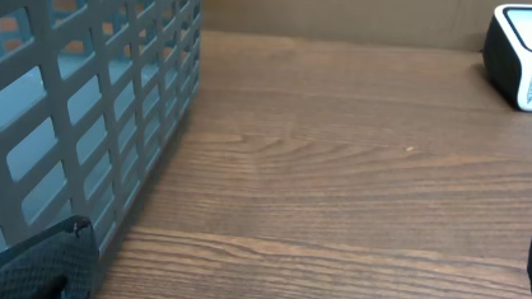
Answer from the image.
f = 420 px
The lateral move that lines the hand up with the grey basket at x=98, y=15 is 95 mm to the left.
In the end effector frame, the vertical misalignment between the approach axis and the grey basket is 22 mm up.
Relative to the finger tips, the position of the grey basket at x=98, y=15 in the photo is higher.
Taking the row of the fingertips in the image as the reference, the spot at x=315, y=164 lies above it.
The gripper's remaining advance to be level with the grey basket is 113 mm.
